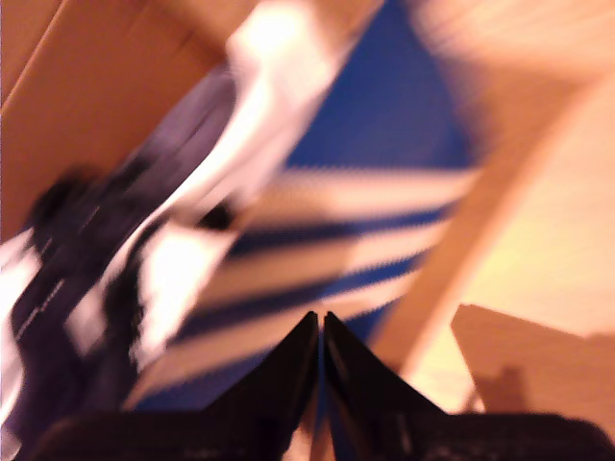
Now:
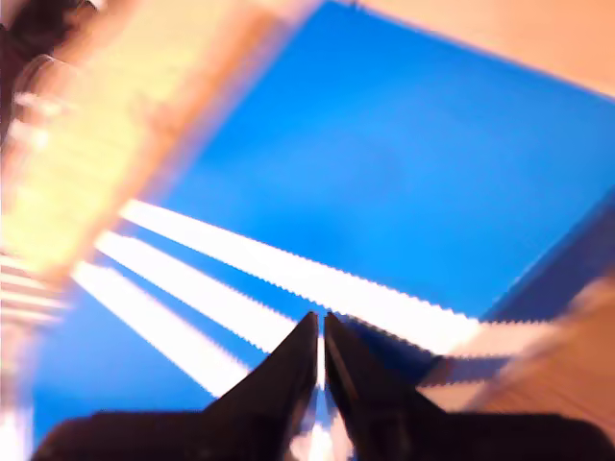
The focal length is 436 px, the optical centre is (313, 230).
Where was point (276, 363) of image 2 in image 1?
on the gripper
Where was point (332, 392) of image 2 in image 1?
on the gripper
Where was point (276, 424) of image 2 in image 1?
on the gripper
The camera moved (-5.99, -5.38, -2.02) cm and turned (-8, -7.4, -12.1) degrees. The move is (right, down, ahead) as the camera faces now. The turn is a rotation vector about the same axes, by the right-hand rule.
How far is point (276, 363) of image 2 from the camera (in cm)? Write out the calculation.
In image 1: it moves with the camera, so can't triangulate
Depth by eye: about 9.7 cm
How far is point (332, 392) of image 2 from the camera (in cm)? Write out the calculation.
In image 1: it moves with the camera, so can't triangulate
Depth by eye: about 10.7 cm
